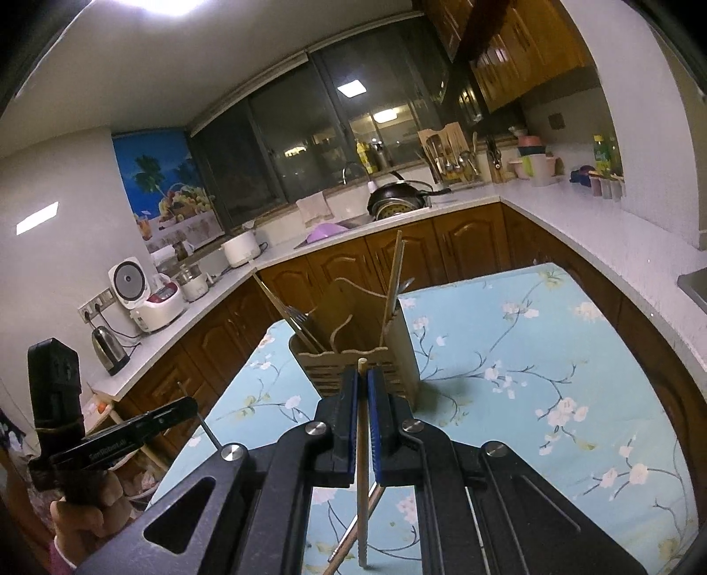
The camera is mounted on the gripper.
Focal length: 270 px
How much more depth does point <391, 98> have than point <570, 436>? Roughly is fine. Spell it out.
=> One hundred thirty-one centimetres
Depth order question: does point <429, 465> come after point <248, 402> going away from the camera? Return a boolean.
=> False
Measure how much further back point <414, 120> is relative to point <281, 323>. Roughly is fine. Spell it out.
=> Seventy-eight centimetres
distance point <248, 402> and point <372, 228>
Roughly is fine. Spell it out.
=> One hundred three centimetres
